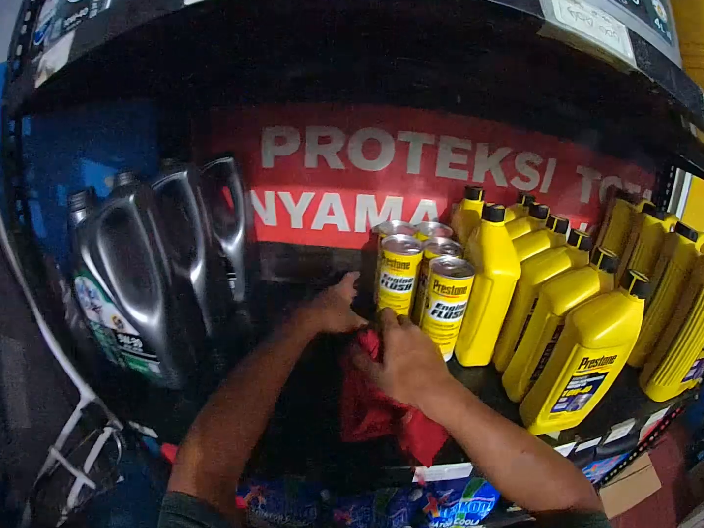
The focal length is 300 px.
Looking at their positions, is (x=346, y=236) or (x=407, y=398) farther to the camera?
(x=346, y=236)

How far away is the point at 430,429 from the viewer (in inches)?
12.50

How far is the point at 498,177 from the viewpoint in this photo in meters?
0.53

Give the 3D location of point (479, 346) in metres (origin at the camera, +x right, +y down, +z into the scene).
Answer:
(0.186, 0.121, 0.405)

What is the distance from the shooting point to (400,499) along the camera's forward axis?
42.0 centimetres

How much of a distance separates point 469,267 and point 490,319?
80mm

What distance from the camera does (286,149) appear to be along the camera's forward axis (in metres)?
0.54

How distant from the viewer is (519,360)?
0.36 m

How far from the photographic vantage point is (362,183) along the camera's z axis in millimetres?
561

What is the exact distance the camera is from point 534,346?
32.8cm

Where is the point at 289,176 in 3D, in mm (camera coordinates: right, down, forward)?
(-122, -167, 557)

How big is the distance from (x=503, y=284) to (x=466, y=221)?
136mm

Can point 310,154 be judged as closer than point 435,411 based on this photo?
No

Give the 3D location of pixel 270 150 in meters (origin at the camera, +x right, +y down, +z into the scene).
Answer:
(-0.158, -0.217, 0.537)

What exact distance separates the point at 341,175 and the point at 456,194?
0.23 metres

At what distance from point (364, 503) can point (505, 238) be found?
20.39 inches

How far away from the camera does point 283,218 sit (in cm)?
59.6

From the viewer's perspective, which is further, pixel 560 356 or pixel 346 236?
pixel 346 236

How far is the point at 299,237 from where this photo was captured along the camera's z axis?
61.1cm

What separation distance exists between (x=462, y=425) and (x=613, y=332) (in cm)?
19.8

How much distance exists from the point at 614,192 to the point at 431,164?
44.0cm
